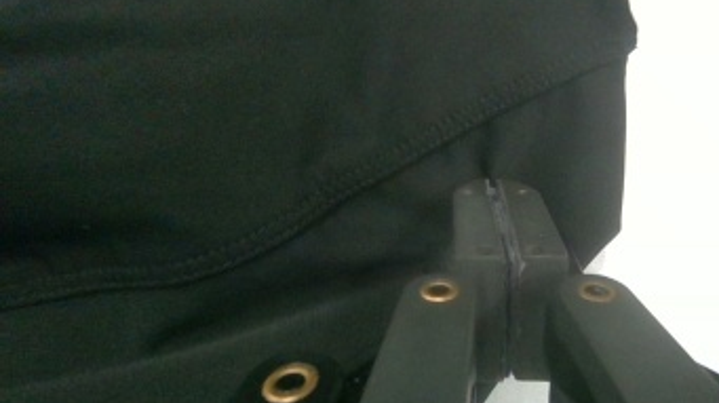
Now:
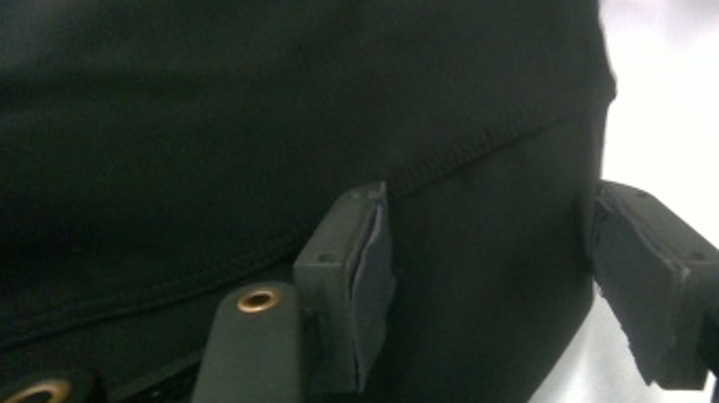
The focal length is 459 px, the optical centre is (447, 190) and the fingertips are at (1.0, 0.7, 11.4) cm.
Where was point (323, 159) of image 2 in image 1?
[339, 119]
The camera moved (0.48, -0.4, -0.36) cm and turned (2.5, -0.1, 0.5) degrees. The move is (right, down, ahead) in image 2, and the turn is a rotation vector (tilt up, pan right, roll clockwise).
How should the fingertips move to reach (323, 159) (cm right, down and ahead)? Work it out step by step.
Same point in image 1: (339, 119)
Lens distortion: small
Without the rotation = (339, 119) rotated by (-2.5, 0.1, -0.5) degrees = (340, 140)
Parallax in y = 140 − 159 = -19 px
Pixels from centre = 140 − 190 = -50 px
Depth = (focal length × move down − pixels from centre × move ahead) ÷ parallax = (459 × (-0.4) − (-50) × (-0.36)) ÷ (-19) = (-183.6 − 18) ÷ (-19) = -201.6 ÷ (-19) = 10.6 cm
Right of the camera = (x − centre x) × depth ÷ focal length = (323 − 447) × 10.6 ÷ 459 = -2.9 cm
Down from the camera = (y − centre y) × depth ÷ focal length = (159 − 190) × 10.6 ÷ 459 = -0.7 cm
Offset = (right, down, depth) − fingertips = (-2.9, -0.7, 10.6) − (1.0, 0.7, 11.4) = (-3.9, -1.4, -0.8) cm
Between the fingers? maybe
